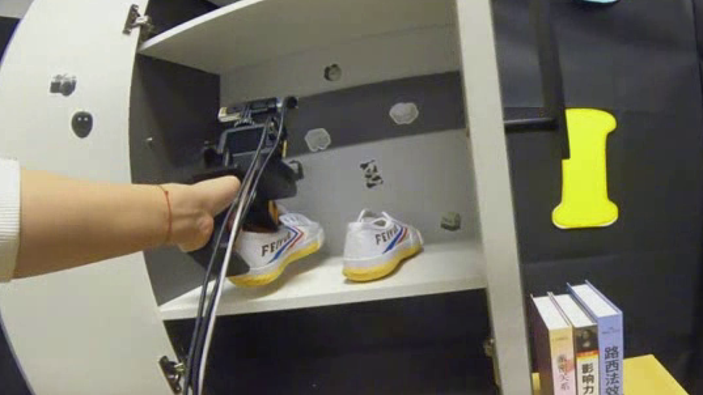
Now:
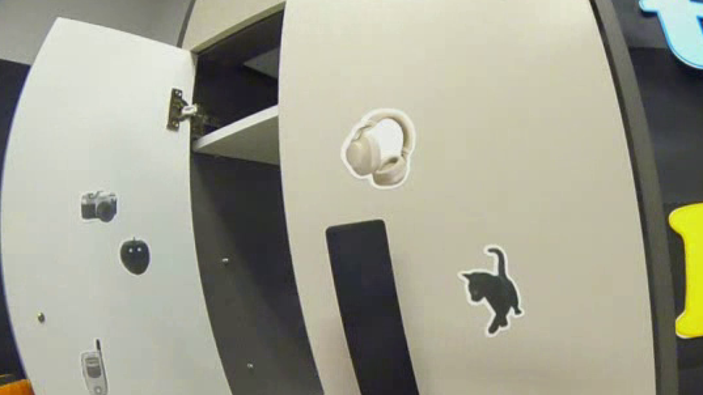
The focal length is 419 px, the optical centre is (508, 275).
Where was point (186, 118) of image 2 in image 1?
[137, 26]
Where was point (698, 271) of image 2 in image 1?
[574, 169]
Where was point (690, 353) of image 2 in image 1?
[568, 244]
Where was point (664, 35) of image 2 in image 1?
out of view
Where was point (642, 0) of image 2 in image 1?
out of view
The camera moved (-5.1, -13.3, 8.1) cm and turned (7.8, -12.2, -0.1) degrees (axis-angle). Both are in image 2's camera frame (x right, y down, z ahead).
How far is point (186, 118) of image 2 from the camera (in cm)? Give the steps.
Match in image 1: (137, 26)
Lens distortion: too large to triangulate
Depth ≈ 35.9 cm
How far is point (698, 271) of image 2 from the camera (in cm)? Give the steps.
Match in image 1: (574, 169)
Lens distortion: too large to triangulate
Depth ≈ 76.5 cm
